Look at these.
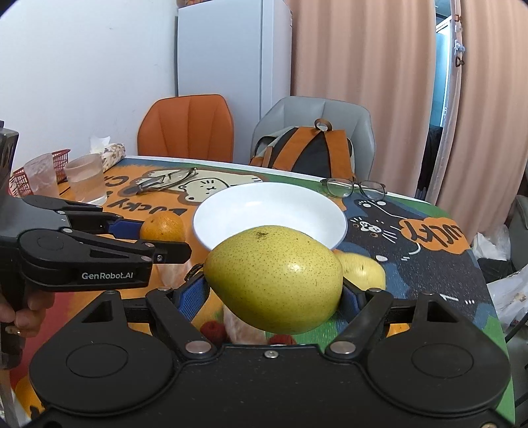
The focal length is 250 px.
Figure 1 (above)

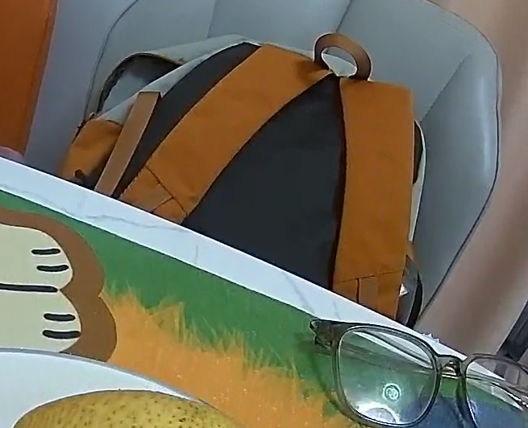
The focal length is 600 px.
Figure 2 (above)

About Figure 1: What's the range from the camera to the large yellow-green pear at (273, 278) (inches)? In camera coordinates, the large yellow-green pear at (273, 278) has a depth of 4.0 in.
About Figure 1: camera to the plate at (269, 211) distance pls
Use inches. The depth of the plate at (269, 211) is 15.4 in.
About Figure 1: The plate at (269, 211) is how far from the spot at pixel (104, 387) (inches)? distance from the spot at pixel (104, 387) to the plate at (269, 211) is roughly 14.2 in
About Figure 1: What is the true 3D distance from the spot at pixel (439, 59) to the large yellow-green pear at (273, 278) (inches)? Measured point to point, the spot at pixel (439, 59) and the large yellow-green pear at (273, 278) are 68.5 in apart.
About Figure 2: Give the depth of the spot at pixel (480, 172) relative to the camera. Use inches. The camera is separated from the spot at pixel (480, 172) by 23.5 in.
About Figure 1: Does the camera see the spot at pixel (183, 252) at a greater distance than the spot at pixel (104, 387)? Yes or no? yes
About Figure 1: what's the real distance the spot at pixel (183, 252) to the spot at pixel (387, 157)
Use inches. Measured in 3D, the distance from the spot at pixel (183, 252) to the spot at pixel (387, 157) is 59.7 in.
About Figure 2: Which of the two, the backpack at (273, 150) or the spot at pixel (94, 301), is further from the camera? Depth comparison of the backpack at (273, 150) and the spot at pixel (94, 301): the farther is the backpack at (273, 150).
